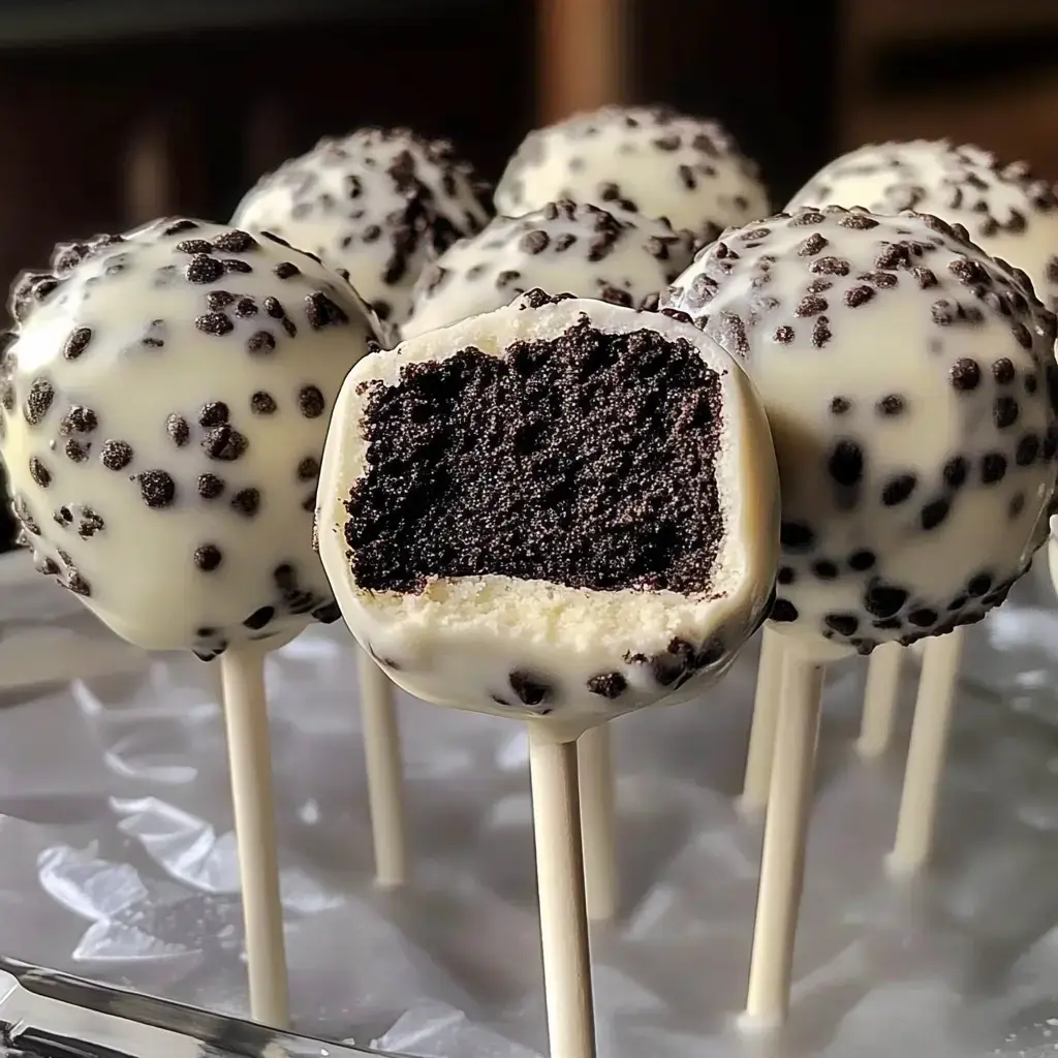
### Check which is bigger: the chocolate cake interior or the cake pop at (381, 260).
cake pop

### will need to grip the wooden lollipop stick at (255, 831), how wide is it
Use millimetres. Digits only.
4

### which one is more distant the wooden lollipop stick at (255, 831) or the round cake ball at (549, 509)
wooden lollipop stick

### Would the round cake ball at (549, 509) make it through a 20 millimeters-wide passage?
No.

### What is the Euclidean distance between the chocolate cake interior at (545, 468) and the wooden lollipop stick at (255, 831), in millimetres? Digits only.
78

### What distance separates the cake pop at (381, 260) from the camera, in millimetres? Digits only.
285

